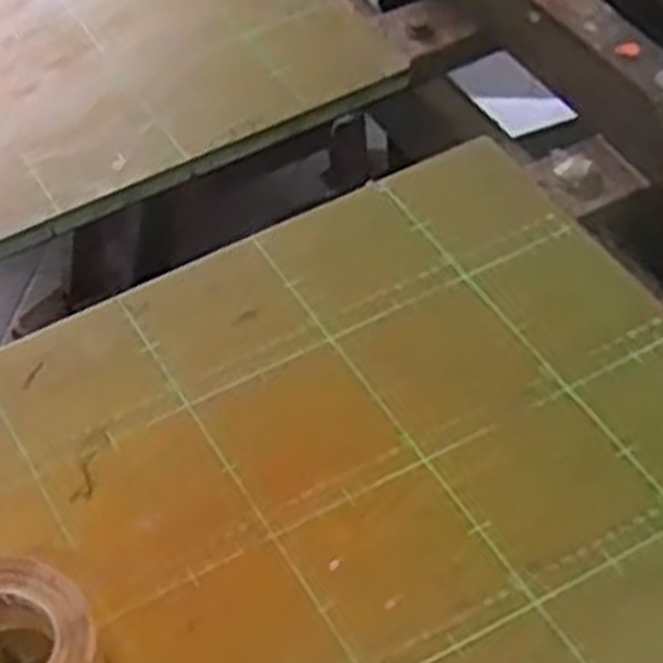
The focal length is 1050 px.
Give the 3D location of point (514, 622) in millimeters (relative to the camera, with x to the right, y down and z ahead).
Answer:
(95, 155, 568)

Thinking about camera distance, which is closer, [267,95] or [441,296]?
[441,296]

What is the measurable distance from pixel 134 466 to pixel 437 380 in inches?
7.52

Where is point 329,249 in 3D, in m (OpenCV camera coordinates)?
(-0.003, -0.053, 0.713)

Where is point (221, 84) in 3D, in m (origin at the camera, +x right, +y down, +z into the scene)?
(-0.085, -0.186, 0.813)

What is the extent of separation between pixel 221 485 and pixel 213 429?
0.141 feet

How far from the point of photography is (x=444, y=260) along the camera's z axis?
71.6cm

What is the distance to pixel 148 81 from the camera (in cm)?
81.3

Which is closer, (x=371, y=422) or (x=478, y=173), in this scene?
(x=371, y=422)

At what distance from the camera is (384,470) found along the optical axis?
618mm

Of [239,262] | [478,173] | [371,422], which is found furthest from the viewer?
[478,173]

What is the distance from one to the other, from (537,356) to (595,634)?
179 mm

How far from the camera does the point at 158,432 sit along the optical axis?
620mm

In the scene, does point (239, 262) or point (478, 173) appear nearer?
point (239, 262)

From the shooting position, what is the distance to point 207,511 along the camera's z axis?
1.916 feet

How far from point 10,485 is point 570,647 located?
32.0 centimetres

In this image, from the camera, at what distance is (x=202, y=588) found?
22.08 inches

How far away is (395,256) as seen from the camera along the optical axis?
28.00 inches

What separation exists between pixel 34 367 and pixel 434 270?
10.45 inches

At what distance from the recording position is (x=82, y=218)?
2.410 feet

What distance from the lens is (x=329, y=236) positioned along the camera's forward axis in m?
0.721

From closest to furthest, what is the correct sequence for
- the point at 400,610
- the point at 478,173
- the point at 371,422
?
the point at 400,610 < the point at 371,422 < the point at 478,173

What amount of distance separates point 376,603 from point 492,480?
4.09 inches
